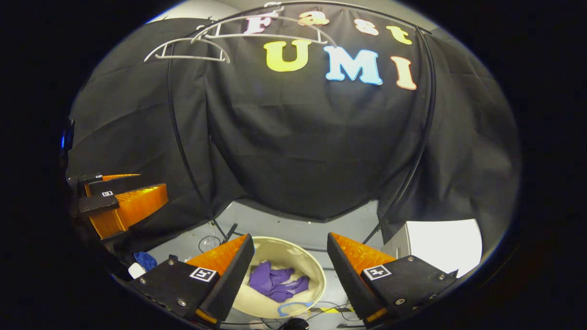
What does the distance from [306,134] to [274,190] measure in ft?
1.697

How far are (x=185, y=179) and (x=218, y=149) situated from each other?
368mm

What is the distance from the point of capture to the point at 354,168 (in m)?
0.969

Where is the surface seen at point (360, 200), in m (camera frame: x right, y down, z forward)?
(0.531, 0.317, 1.106)

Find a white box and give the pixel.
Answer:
(438, 244)

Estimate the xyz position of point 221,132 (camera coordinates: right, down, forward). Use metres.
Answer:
(-0.521, -0.267, 1.010)

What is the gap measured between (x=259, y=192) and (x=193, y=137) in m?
0.691

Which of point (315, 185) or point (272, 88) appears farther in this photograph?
point (315, 185)

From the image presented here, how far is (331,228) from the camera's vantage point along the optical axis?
1054mm

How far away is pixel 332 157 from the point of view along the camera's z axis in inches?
37.52

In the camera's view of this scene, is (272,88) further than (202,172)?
No

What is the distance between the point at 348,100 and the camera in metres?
0.796

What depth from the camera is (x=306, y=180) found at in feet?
3.434

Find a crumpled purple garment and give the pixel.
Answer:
(276, 282)

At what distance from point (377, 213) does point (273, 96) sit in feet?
4.280

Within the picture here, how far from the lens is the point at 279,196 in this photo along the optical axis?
1144mm

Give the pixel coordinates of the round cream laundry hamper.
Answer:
[313,271]

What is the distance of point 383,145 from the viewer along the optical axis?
881 mm

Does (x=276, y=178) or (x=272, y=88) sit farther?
(x=276, y=178)

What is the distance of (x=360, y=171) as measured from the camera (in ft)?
3.207
